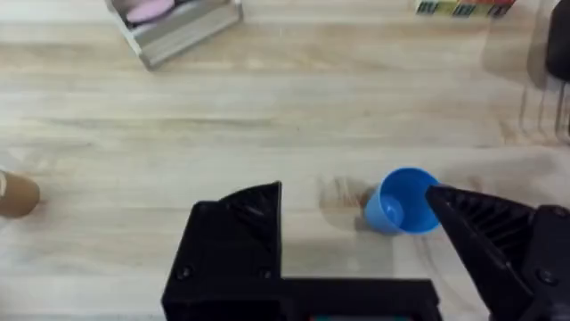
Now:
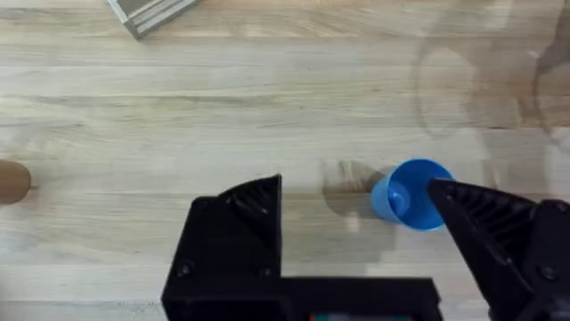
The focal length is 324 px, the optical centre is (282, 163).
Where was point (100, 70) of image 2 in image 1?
[113, 96]
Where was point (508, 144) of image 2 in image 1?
[493, 161]
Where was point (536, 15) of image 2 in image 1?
[508, 49]
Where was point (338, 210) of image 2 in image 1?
[335, 224]
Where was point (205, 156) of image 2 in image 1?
[208, 173]
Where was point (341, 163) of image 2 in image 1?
[337, 179]
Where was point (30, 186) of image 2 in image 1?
[39, 201]
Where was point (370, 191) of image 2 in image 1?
[364, 205]
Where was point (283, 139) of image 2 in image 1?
[282, 157]
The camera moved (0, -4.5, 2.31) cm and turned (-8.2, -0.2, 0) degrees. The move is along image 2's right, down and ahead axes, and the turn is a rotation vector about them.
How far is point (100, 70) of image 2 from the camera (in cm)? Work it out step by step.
Match in image 1: (113, 96)
Lens distortion: small
Corrected for the turn = (113, 96) rotated by (8.2, 0.2, 0) degrees = (107, 46)
Disparity in y = 46 - 70 = -24 px
Pixels from centre = 46 - 163 = -117 px
Depth = (focal length * move down - pixels from centre * move ahead) / disparity = (324 * (-4.5) - (-117) * 2.31) / (-24) = (-1458 - (-270.27)) / (-24) = -1187.73 / (-24) = 49.5 cm
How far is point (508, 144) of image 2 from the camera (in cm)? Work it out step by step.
Match in image 1: (493, 161)
Lens distortion: small
Corrected for the turn = (493, 161) rotated by (8.2, 0.2, 0) degrees = (497, 114)
Disparity in y = 114 - 144 = -30 px
Pixels from centre = 114 - 163 = -49 px
Depth = (focal length * move down - pixels from centre * move ahead) / disparity = (324 * (-4.5) - (-49) * 2.31) / (-30) = (-1458 - (-113.19)) / (-30) = -1344.81 / (-30) = 44.8 cm
